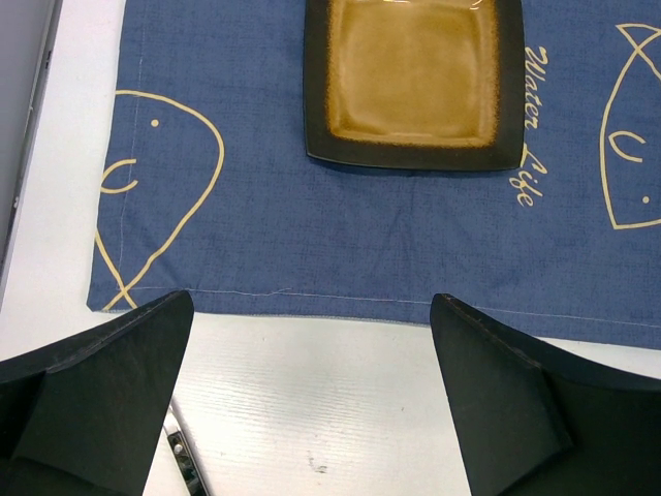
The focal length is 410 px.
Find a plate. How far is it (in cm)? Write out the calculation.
Pixel: (414, 82)
Edges: (304, 85), (523, 85)
Size in the image = 523 − 304 = 219 px
Real size ≈ 19.8 cm
Distance = focal length × real size ÷ size in the image = 410 × 19.8 ÷ 219 = 37.1 cm
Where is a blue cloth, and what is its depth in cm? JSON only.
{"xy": [549, 248], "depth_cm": 36.0}
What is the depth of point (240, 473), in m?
0.33
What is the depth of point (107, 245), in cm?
34.0
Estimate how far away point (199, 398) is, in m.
0.34
